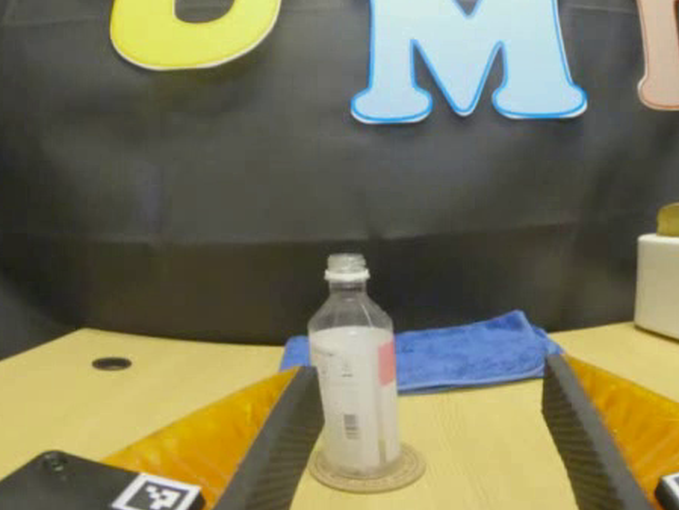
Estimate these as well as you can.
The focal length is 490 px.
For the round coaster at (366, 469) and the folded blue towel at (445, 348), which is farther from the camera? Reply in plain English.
Of the round coaster at (366, 469) and the folded blue towel at (445, 348), the more distant from the viewpoint is the folded blue towel.

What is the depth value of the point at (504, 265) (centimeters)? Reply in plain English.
Looking through the camera, the point at (504, 265) is about 71.3 centimeters away.

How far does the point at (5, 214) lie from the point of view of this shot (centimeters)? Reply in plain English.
The range from the camera to the point at (5, 214) is 72.8 centimeters.

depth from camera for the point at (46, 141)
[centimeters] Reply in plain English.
Measured from the camera, the point at (46, 141) is 70.6 centimeters away.

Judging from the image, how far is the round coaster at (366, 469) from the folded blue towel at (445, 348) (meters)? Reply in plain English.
The real-world distance between the round coaster at (366, 469) and the folded blue towel at (445, 348) is approximately 0.319 meters.

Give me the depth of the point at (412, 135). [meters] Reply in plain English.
The point at (412, 135) is at a depth of 0.689 meters.

